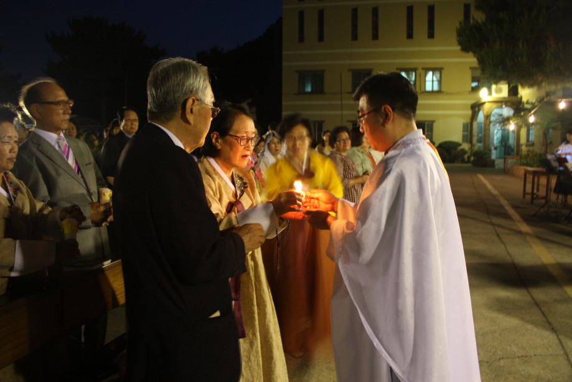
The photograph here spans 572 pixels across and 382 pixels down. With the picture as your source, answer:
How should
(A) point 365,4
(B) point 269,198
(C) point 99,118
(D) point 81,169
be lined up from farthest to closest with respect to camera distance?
(C) point 99,118, (A) point 365,4, (B) point 269,198, (D) point 81,169

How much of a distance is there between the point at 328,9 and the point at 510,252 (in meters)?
32.8

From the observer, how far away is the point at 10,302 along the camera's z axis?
2.35 m

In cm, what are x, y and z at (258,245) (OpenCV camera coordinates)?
(-13, 26, 218)

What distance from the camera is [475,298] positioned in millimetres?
5641

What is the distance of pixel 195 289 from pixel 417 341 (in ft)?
4.02

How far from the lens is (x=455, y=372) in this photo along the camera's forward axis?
2545 millimetres

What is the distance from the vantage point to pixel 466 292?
257 cm

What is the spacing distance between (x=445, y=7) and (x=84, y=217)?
3829cm

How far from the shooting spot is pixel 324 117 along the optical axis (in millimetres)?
36375

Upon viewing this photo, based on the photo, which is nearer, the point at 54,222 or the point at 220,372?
the point at 220,372

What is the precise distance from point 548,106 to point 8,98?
1705 inches

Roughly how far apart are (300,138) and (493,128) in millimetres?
33863

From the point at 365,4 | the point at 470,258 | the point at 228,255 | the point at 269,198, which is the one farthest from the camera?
the point at 365,4

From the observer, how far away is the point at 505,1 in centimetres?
1722

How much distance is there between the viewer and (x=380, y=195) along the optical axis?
2.36 metres

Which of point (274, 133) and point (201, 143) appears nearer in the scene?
point (201, 143)

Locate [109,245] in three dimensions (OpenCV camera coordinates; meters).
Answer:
(-1.58, 0.49, 4.14)

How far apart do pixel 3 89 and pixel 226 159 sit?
4791 centimetres

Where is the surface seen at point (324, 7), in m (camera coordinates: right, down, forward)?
(3.06, -14.52, 36.72)

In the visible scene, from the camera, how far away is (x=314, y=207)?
3.19 m

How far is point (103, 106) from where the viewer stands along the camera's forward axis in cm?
4625
